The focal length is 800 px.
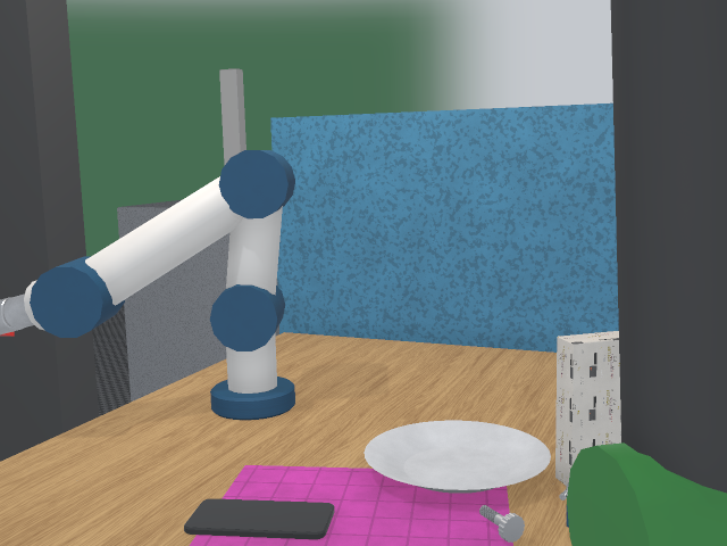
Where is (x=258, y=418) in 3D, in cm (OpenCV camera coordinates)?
(-16.1, 22.2, 123.5)

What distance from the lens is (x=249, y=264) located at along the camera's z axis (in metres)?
1.225

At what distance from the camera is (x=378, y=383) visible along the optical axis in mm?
1410

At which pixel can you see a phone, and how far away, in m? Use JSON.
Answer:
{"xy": [261, 519], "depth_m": 0.884}

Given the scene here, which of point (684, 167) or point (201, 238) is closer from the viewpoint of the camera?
point (684, 167)

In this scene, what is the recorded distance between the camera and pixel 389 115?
165.2cm

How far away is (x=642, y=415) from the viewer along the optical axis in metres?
0.479

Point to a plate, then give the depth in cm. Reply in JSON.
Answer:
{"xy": [457, 455], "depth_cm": 106.2}

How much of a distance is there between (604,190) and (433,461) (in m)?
0.710

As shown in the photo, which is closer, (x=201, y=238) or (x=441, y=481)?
(x=441, y=481)

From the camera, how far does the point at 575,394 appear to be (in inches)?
37.00

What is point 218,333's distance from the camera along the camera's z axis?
1.225m

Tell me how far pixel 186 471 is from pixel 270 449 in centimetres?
12.3

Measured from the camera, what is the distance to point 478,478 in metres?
0.988

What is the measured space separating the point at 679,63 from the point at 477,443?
732 millimetres

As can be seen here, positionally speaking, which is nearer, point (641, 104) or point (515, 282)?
point (641, 104)

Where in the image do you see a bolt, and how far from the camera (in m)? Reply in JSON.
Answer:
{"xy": [506, 524], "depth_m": 0.827}

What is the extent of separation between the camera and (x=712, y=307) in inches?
17.85

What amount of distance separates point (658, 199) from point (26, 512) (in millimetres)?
802

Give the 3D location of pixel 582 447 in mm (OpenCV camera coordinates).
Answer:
(259, 207, 953)
